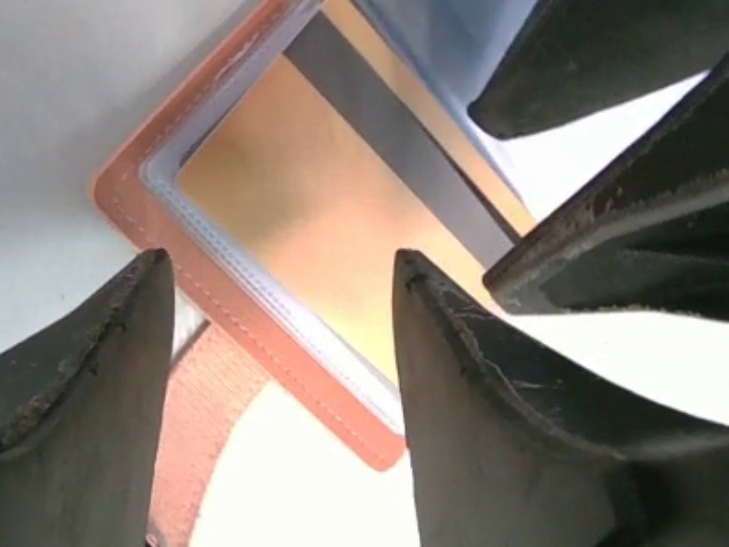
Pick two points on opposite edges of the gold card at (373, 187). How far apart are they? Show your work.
Real size ~ 5.6 cm
Edge pixels: (282, 286), (445, 111)
Size in pixels = sqrt((445 - 282)**2 + (286 - 111)**2) = 239 px
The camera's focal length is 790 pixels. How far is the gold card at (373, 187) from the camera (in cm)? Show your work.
Depth = focal length * real size / size in pixels = 790 * 5.6 / 239 = 18.5 cm
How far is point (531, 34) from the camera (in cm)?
15.8
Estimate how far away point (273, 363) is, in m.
0.180
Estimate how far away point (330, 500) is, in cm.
19.4
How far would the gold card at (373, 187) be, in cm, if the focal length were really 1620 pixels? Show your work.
Depth = focal length * real size / size in pixels = 1620 * 5.6 / 239 = 38.0 cm
